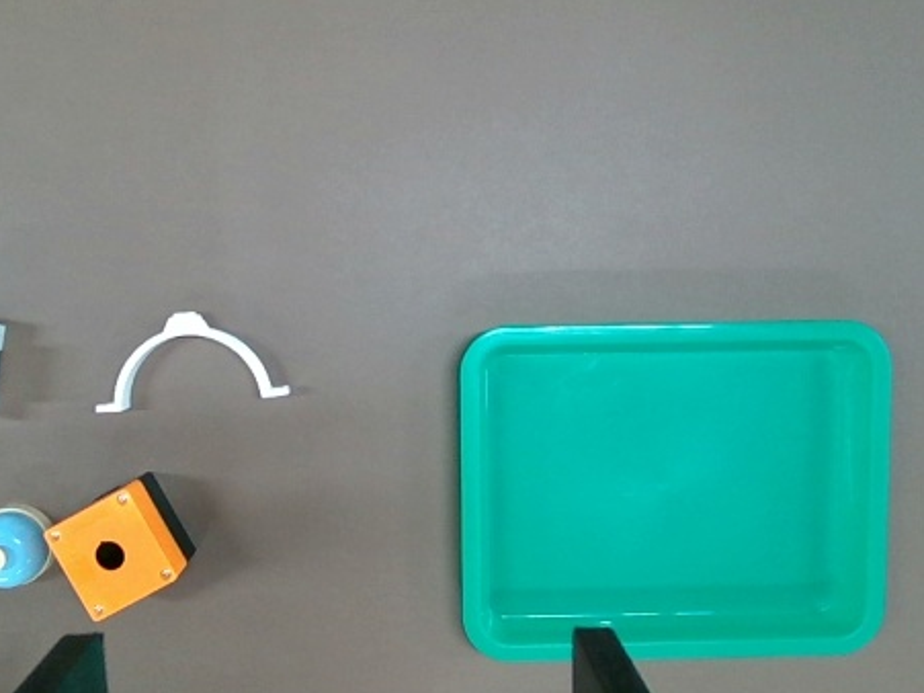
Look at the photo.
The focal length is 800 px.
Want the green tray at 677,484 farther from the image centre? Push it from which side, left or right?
left
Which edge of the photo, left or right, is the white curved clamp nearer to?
left
